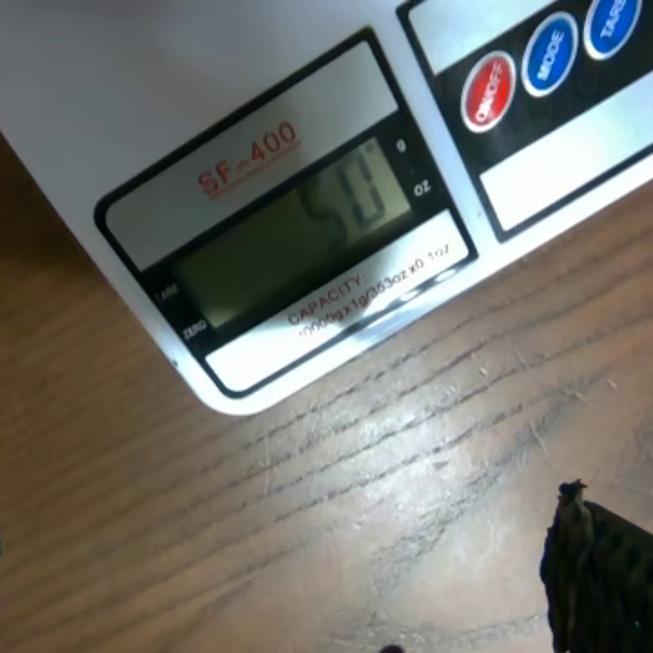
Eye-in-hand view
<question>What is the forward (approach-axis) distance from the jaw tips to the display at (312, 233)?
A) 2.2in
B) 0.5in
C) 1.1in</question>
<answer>A</answer>
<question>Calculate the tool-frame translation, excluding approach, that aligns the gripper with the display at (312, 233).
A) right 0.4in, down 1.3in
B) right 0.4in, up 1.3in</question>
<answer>B</answer>
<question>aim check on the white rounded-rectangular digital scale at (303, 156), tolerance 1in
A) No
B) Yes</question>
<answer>A</answer>
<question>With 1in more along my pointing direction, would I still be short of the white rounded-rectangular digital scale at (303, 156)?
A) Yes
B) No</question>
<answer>A</answer>
